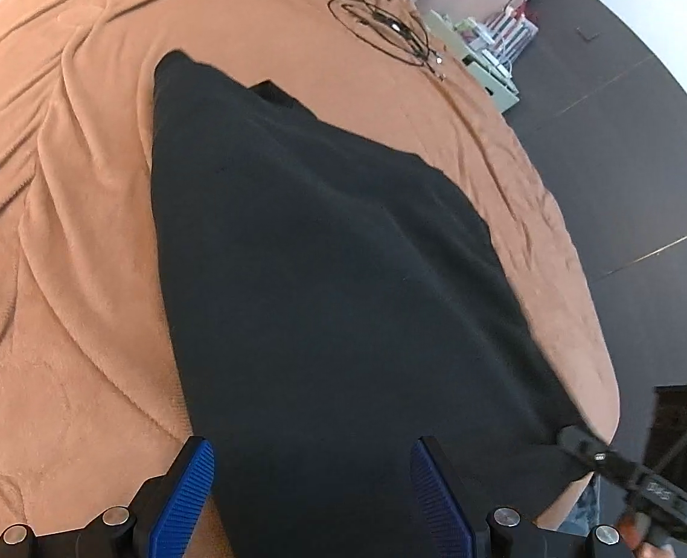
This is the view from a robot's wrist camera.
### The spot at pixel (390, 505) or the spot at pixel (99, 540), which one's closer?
The spot at pixel (99, 540) is closest.

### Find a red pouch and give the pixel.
I can't spot any red pouch.

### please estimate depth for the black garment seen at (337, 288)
About 8.2 inches from the camera.

